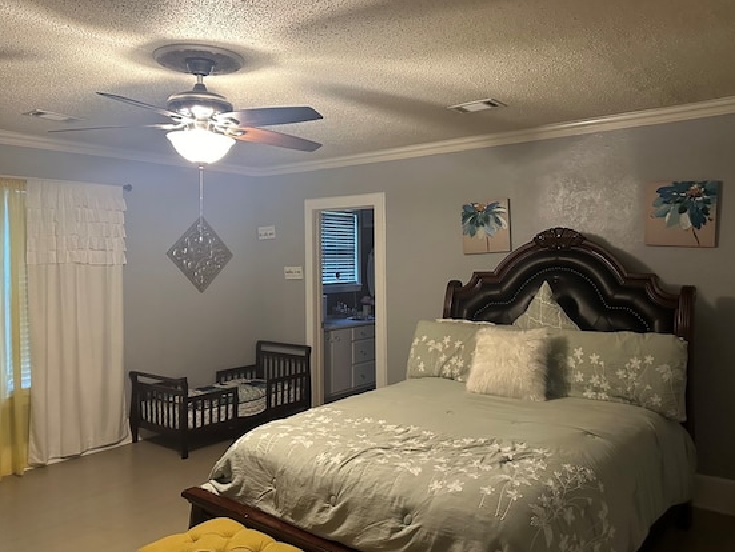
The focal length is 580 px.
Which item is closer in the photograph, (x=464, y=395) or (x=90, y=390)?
(x=464, y=395)

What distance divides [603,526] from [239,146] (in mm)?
3615

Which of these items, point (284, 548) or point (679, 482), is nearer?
point (284, 548)

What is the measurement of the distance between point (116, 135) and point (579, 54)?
317 centimetres

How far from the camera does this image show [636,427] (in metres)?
2.77

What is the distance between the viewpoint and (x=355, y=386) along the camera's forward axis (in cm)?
614

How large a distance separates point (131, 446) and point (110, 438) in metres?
0.18

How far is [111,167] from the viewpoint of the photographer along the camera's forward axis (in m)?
4.66

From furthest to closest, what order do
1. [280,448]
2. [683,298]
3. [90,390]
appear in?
[90,390] > [683,298] > [280,448]

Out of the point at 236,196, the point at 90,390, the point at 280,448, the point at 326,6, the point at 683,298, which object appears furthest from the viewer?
the point at 236,196

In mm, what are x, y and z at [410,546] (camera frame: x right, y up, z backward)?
(150, -946, -2065)

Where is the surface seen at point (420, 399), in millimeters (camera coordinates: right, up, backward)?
(304, -699, -3322)

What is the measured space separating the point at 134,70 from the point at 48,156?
2.04 m

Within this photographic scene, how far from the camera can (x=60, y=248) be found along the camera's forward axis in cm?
434

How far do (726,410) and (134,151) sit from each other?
15.0ft

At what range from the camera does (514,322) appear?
393 cm

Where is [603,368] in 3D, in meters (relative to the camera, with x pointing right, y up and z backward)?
(1.30, -0.51, -3.21)

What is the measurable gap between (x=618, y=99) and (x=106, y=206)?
3.74m

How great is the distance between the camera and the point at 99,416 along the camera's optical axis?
4.62 metres

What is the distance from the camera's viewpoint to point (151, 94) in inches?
121

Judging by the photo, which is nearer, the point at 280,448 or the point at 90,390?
the point at 280,448

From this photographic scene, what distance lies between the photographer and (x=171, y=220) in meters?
5.11

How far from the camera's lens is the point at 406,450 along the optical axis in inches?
97.3
